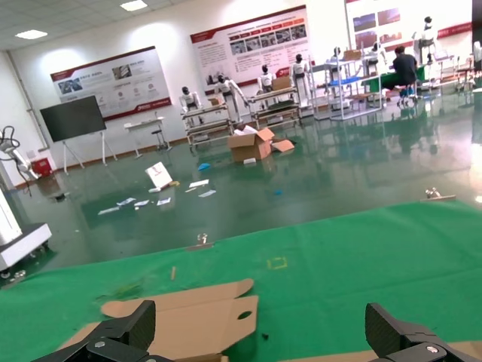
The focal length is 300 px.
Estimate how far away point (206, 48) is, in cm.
698.6
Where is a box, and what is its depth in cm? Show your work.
Location: (248, 146)
Opposite edges: (231, 151), (269, 142)
Apparent size = √((269 - 231)² + (151 - 142)²) = 39 px
Physical size ≈ 60.7 cm
Distance = focal length × physical size / apparent size = 300 × 60.7 / 39 = 466.9 cm
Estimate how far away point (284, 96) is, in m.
6.92
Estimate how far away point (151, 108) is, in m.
7.29
